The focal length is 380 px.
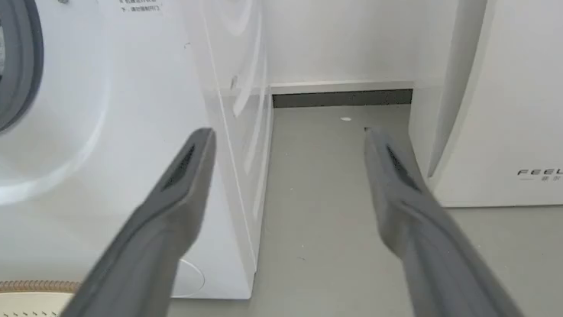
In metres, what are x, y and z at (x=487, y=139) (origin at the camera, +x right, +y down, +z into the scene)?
(0.298, -0.028, 0.541)

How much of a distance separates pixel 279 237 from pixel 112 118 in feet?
1.293

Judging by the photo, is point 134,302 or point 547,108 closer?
point 134,302

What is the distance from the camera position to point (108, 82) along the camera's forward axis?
323 millimetres

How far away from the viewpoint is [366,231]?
26.12 inches

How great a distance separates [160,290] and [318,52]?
32.44 inches

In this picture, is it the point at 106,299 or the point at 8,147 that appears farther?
the point at 8,147

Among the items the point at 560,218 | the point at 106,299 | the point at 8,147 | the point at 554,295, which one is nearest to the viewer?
the point at 106,299

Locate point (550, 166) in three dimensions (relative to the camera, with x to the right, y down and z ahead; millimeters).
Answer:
(412, 12, 572)

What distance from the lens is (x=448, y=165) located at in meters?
0.589

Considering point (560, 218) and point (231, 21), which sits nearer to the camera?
point (231, 21)

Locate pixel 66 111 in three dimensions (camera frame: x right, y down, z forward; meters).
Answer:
(-0.213, -0.047, 0.368)

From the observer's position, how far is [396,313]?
556mm

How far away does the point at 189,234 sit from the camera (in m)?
0.090

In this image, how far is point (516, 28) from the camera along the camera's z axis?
1.372 ft

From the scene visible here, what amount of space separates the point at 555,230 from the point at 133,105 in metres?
0.676

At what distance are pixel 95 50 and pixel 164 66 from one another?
0.229 feet

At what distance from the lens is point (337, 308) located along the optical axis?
568 mm

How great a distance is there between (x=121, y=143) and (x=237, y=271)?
0.783 ft

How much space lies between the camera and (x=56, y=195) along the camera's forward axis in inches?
16.66

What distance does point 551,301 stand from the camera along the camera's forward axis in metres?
0.545

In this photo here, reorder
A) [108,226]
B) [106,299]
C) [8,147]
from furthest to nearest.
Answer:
[108,226] → [8,147] → [106,299]

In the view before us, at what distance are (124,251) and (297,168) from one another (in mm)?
718
